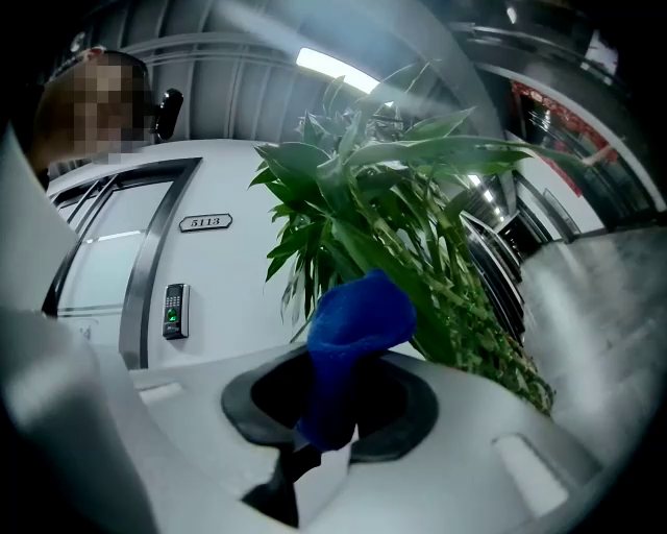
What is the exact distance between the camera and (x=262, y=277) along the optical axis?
58.3cm

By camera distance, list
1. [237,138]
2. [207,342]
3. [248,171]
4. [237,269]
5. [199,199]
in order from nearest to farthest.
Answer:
[207,342] → [237,269] → [199,199] → [248,171] → [237,138]

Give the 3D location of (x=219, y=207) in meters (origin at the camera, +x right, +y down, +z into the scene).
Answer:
(-0.623, -0.315, 0.708)

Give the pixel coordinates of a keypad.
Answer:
[173, 310]

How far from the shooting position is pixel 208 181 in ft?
2.596

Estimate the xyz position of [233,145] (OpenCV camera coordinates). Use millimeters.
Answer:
(-1052, -1251, 1233)

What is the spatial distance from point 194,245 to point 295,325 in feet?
1.814

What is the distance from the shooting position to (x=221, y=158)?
3.333 feet

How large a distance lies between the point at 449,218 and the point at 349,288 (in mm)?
225

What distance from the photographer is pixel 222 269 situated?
0.538 m

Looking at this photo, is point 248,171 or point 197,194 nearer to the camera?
point 197,194

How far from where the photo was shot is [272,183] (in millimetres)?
338

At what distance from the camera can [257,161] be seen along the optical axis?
1.148 m

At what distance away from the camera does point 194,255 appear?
0.520 metres

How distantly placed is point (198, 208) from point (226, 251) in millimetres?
371

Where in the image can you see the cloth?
[348,334]

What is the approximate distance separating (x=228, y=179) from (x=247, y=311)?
926 mm

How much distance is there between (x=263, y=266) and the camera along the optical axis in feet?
2.017

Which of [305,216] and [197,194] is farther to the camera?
[197,194]
